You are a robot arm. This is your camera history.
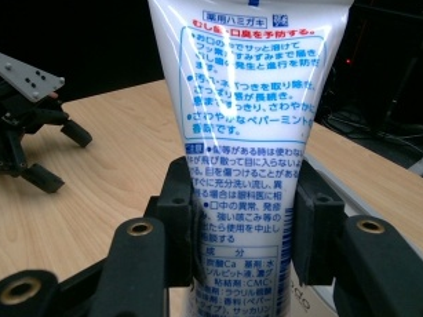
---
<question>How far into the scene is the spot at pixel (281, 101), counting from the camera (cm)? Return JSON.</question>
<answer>{"result_cm": 7.6}</answer>
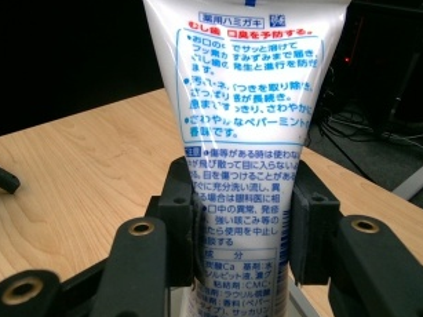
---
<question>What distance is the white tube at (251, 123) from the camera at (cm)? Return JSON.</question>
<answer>{"result_cm": 7.6}</answer>
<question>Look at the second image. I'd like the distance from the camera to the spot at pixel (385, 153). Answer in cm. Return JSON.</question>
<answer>{"result_cm": 156.7}</answer>
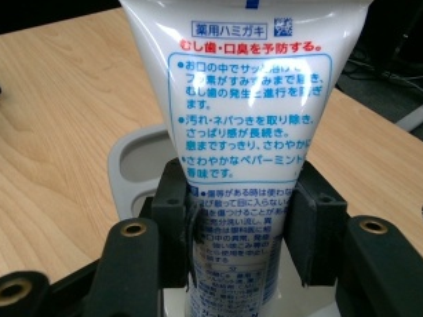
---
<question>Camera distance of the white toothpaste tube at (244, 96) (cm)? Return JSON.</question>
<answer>{"result_cm": 7.3}</answer>
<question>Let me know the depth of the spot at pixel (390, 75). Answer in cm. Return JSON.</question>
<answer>{"result_cm": 162.2}</answer>
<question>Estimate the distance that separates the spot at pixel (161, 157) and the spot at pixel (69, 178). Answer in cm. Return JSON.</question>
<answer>{"result_cm": 15.4}</answer>
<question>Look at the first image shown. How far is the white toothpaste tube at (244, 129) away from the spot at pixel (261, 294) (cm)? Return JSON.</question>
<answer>{"result_cm": 4.5}</answer>
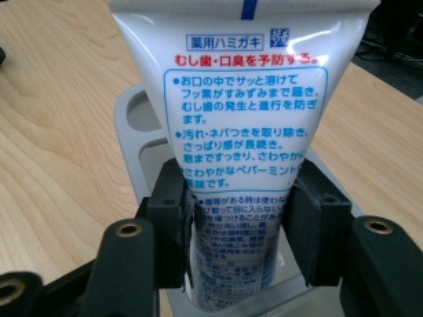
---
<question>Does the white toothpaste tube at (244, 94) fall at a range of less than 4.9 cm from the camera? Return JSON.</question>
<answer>{"result": false}</answer>
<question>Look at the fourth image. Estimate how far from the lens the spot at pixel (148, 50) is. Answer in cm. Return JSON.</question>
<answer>{"result_cm": 7.0}</answer>
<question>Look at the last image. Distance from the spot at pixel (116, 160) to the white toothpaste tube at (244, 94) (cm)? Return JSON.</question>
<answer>{"result_cm": 21.2}</answer>
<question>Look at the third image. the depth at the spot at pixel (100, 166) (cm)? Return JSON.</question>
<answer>{"result_cm": 28.7}</answer>
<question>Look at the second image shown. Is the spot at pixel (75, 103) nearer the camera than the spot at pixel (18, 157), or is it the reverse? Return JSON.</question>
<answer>{"result": "spot at pixel (18, 157)"}</answer>
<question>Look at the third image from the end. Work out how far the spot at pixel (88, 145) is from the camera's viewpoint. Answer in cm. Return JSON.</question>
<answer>{"result_cm": 44.1}</answer>
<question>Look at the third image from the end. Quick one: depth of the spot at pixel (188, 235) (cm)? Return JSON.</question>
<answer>{"result_cm": 7.4}</answer>
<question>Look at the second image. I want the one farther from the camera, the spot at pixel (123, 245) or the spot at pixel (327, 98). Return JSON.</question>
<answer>{"result": "spot at pixel (327, 98)"}</answer>
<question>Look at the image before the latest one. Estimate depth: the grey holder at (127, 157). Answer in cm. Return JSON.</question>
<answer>{"result_cm": 15.0}</answer>
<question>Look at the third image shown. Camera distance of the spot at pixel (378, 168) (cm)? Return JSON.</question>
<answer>{"result_cm": 31.3}</answer>
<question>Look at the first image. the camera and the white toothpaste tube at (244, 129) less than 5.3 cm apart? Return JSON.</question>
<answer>{"result": false}</answer>
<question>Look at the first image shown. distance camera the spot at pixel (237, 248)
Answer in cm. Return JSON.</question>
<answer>{"result_cm": 8.0}</answer>
